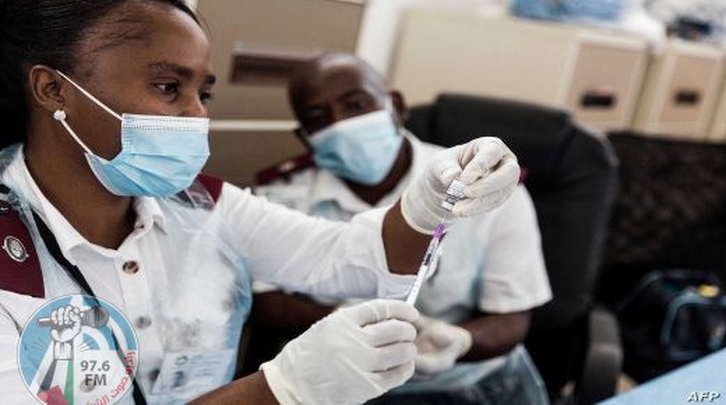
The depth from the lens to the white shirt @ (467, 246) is 155 cm.
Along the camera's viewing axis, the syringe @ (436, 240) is 117 cm out.
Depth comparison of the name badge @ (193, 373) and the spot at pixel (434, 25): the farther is the spot at pixel (434, 25).
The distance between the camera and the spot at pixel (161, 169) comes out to 117 cm.
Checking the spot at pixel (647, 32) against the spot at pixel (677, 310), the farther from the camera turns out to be the spot at pixel (647, 32).
